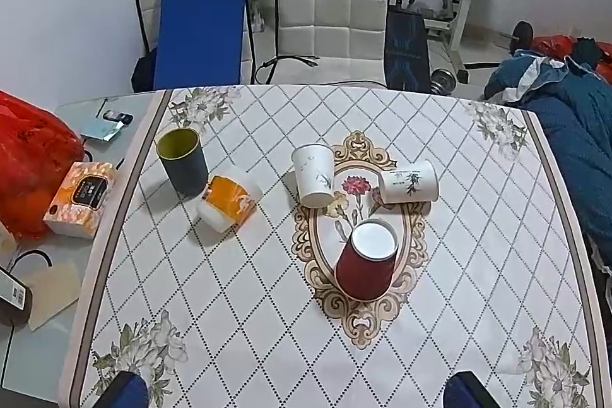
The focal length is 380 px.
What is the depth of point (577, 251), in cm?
59.4
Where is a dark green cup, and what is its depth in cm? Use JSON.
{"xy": [182, 160], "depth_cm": 57.8}
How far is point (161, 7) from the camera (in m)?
1.11
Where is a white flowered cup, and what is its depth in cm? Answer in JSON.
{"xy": [315, 174], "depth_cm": 60.4}
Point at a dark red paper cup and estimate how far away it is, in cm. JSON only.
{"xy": [367, 261], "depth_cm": 48.3}
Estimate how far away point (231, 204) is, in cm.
58.0
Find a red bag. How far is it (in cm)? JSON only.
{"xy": [7, 151], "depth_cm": 54.1}
